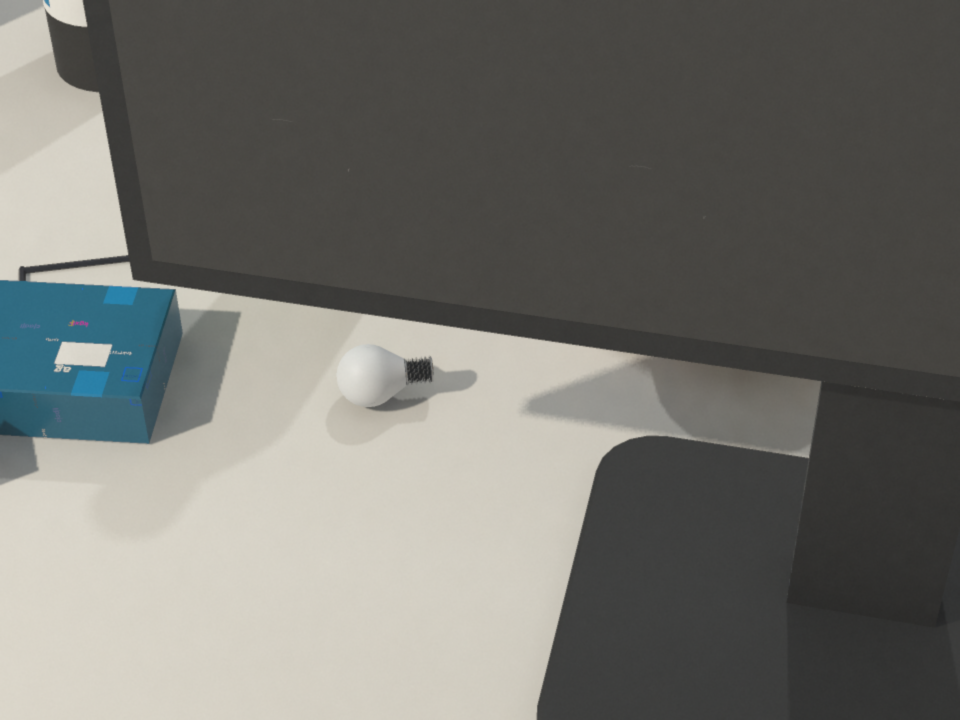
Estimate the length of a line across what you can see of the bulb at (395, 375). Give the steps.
True size ≈ 4.1 cm
Edges: (337, 375), (433, 375)
Size in pixels = 433 - 337 = 96 px
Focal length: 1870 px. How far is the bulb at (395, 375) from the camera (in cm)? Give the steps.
Distance = focal length * true size / size in pixels = 1870 * 4.1 / 96 = 79.9 cm
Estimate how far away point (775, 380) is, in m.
0.806
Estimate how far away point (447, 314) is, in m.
0.629
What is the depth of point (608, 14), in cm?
53.4
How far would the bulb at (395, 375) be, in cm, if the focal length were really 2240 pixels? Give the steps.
Distance = focal length * true size / size in pixels = 2240 * 4.1 / 96 = 95.7 cm
